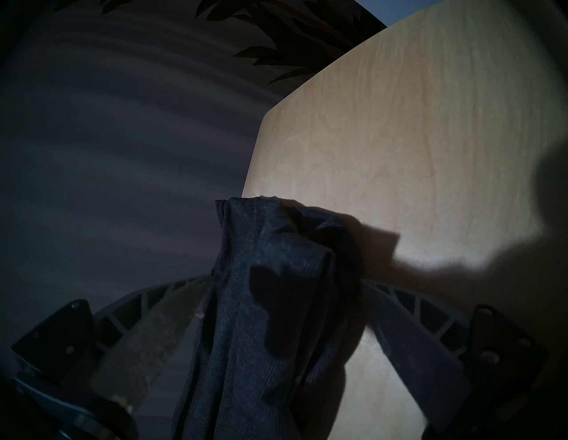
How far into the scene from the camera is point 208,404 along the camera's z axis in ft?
0.67

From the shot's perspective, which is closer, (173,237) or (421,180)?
(421,180)

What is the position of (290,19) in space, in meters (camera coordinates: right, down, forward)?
(0.033, -0.671, 0.630)

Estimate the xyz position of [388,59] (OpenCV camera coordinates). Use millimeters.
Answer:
(77, -114, 136)

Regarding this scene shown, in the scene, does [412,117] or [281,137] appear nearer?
[412,117]

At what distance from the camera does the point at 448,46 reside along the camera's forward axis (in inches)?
3.68

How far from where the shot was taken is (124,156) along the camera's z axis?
687mm

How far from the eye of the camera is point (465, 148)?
84 mm

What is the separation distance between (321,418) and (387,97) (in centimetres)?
21.3

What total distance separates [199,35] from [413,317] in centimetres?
107.1

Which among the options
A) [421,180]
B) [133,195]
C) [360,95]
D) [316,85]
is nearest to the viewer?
[421,180]

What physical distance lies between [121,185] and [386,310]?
0.87 meters

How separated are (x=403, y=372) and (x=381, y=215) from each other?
0.08 m

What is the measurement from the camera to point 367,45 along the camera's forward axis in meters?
0.16

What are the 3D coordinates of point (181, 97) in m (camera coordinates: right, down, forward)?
(-0.366, -0.448, 0.744)

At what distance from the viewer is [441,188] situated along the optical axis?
0.302ft

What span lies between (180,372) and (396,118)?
1.19 m

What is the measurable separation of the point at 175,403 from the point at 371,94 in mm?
1348

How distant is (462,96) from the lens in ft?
0.28

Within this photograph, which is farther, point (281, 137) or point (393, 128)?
point (281, 137)

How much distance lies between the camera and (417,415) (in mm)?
73

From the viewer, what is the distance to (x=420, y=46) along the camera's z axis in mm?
112

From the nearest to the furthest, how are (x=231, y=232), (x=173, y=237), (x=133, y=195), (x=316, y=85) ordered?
(x=316, y=85)
(x=231, y=232)
(x=133, y=195)
(x=173, y=237)
